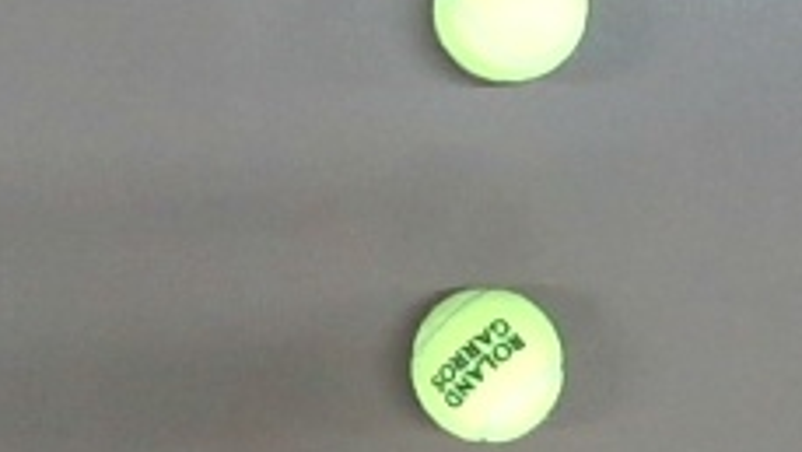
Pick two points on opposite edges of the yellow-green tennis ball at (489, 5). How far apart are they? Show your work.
True size ≈ 6.4 cm
Edges: (436, 5), (586, 5)
Apparent size = 586 - 436 = 150 px
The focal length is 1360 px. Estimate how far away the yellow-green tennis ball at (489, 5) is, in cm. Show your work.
Distance = focal length · true size / apparent size = 1360 · 6.4 / 150 = 58.0 cm
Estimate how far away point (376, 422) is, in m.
0.646
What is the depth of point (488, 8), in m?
0.571
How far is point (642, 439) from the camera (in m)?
0.646
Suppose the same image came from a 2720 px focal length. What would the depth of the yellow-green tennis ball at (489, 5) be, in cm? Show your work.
Distance = focal length · true size / apparent size = 2720 · 6.4 / 150 = 116.1 cm
